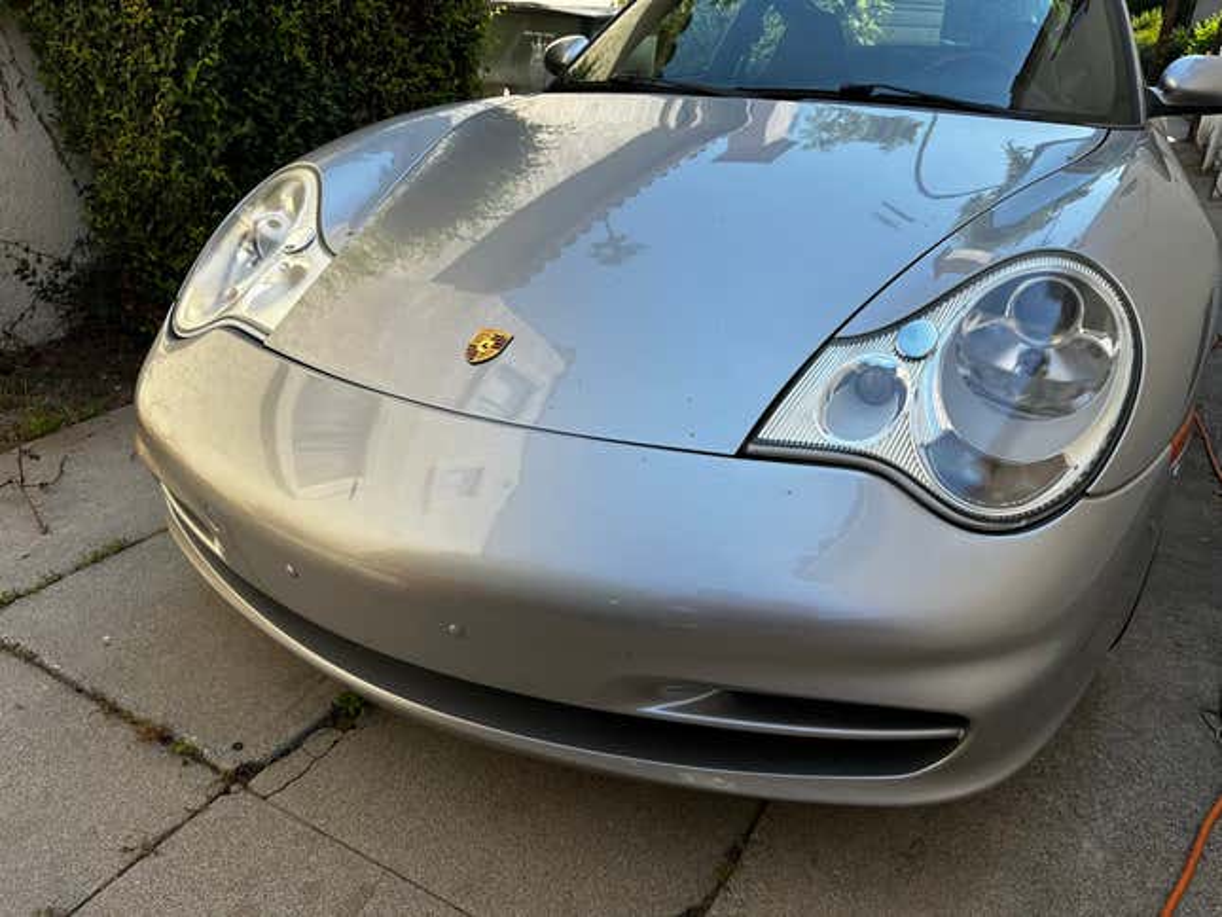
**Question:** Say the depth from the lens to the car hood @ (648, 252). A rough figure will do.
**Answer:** 1.9 m

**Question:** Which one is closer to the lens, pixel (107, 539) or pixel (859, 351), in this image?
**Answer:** pixel (859, 351)

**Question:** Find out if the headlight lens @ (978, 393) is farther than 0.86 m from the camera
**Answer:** yes

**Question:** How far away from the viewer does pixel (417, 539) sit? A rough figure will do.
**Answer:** 1.6 m

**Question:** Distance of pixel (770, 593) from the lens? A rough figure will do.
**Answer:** 1.5 m

